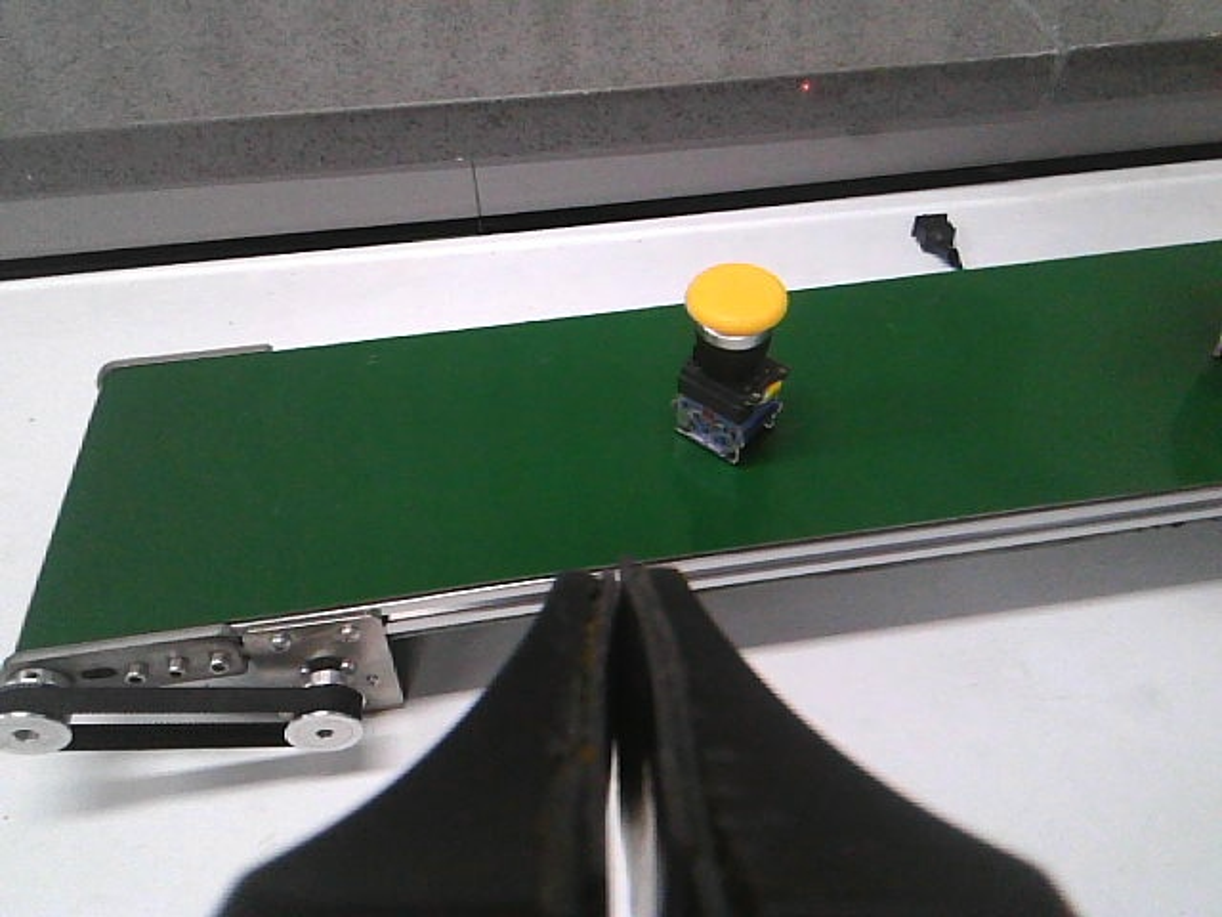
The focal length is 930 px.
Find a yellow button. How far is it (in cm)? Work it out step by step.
Position in the image: (739, 300)
Edges: (686, 299), (787, 299)
Size in pixels = 787 − 686 = 101 px
Real size ≈ 3.5 cm
Depth = focal length × real size / size in pixels = 930 × 3.5 / 101 = 32.2 cm
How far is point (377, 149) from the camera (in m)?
0.565
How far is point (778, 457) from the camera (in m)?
0.386
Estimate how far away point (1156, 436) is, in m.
0.388
